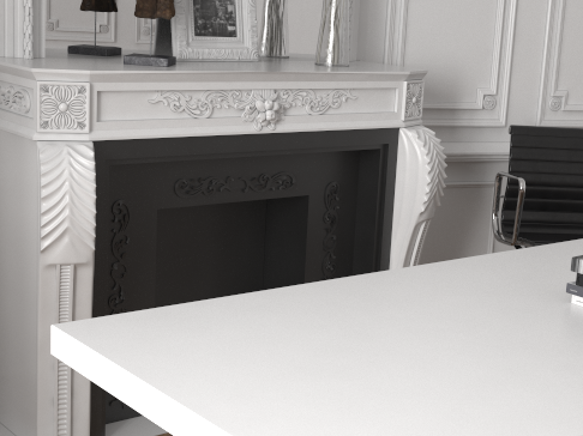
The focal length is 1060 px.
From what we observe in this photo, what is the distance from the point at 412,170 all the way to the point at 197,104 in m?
0.89

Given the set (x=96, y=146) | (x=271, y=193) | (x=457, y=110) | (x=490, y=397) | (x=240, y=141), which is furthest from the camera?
(x=457, y=110)

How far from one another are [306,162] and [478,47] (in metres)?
1.08

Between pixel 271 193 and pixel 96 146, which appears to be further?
pixel 271 193

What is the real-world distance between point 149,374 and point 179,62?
184 cm

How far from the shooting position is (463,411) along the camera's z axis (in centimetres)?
170

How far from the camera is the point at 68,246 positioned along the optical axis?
2.99m

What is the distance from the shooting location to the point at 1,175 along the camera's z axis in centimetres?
324

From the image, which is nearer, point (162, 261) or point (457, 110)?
point (162, 261)

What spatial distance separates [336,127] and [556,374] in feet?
5.97

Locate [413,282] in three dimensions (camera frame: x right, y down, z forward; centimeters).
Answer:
(28, 15, 247)

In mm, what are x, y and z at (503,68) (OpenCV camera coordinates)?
(890, -628, 4402)

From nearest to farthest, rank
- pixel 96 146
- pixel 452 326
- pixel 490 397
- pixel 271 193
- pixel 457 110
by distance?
pixel 490 397 < pixel 452 326 < pixel 96 146 < pixel 271 193 < pixel 457 110

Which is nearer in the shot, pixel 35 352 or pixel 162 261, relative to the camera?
pixel 35 352

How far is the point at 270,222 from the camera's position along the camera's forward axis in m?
3.96

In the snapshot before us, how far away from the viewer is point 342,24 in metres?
3.73

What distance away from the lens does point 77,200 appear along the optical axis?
117 inches

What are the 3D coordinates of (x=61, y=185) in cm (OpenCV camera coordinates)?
(-62, -9, 295)

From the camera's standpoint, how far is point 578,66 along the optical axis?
14.9 ft

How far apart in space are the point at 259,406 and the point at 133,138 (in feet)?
5.21

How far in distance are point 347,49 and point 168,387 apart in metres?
2.23

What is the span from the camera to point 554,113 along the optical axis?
4.55 metres

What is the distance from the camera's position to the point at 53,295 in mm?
3065
